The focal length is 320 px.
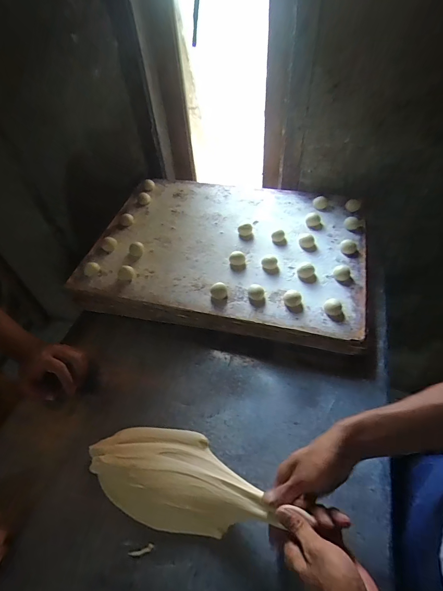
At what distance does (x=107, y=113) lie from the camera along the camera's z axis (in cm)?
89.9

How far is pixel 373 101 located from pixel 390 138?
3.60 inches

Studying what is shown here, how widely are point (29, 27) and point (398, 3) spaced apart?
33.10 inches

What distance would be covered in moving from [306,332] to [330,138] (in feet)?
1.687

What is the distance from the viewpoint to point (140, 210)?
32.84 inches

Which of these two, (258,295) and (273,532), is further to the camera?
(258,295)

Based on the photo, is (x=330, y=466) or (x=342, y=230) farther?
(x=342, y=230)

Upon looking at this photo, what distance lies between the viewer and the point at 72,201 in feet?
3.890

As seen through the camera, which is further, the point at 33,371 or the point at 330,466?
the point at 33,371

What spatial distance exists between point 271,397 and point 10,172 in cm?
119.4

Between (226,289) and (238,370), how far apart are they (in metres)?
0.158

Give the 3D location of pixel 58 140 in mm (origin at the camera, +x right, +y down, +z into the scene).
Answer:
(-507, -483, 997)

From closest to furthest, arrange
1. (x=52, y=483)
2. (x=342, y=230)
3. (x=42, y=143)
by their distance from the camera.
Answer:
1. (x=52, y=483)
2. (x=342, y=230)
3. (x=42, y=143)

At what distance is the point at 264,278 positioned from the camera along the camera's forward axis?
660 millimetres

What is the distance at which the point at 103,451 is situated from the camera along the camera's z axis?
49.7 cm

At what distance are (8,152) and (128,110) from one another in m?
0.505

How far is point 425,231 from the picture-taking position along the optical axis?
868mm

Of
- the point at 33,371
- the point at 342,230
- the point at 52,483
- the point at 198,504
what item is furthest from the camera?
the point at 342,230

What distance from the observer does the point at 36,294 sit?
1708 mm

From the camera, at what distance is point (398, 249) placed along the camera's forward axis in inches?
35.89

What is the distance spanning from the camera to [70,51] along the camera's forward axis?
2.647 ft

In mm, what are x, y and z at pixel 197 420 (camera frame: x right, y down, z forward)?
(-40, 210, 539)

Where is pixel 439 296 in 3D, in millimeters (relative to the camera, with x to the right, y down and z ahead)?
(714, 4, 1050)
